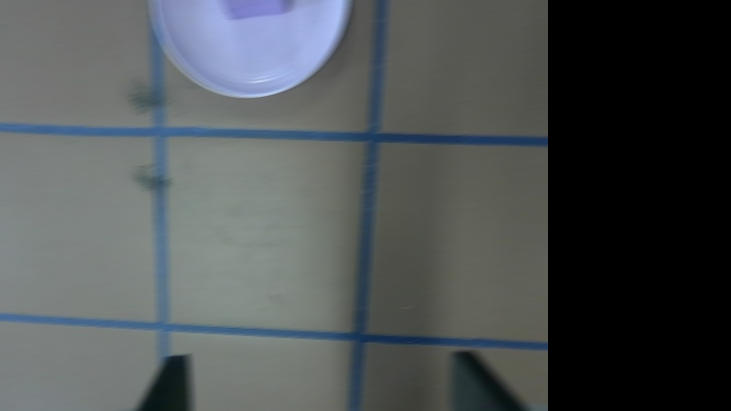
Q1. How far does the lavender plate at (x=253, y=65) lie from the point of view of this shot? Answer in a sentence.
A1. Along the camera's viewing axis, the lavender plate at (x=253, y=65) is 0.464 m out.

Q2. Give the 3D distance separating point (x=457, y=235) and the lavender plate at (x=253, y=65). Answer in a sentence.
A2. The lavender plate at (x=253, y=65) lies at a distance from point (x=457, y=235) of about 0.298 m.

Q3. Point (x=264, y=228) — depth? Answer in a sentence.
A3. Relative to the camera, point (x=264, y=228) sits at a depth of 0.500 m.

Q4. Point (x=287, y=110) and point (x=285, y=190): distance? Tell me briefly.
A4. Straight-line distance, point (x=287, y=110) to point (x=285, y=190): 0.090 m.

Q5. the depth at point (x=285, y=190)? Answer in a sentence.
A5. The distance from the camera to point (x=285, y=190) is 0.490 m.

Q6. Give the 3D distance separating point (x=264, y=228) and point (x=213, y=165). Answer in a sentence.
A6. Measured in 3D, the distance from point (x=264, y=228) to point (x=213, y=165) is 0.094 m.

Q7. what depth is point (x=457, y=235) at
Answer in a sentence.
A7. The depth of point (x=457, y=235) is 0.482 m.

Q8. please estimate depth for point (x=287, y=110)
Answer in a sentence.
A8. Point (x=287, y=110) appears at a camera distance of 0.474 m.

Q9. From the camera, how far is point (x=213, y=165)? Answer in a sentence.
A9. Point (x=213, y=165) lies at roughly 0.493 m from the camera.

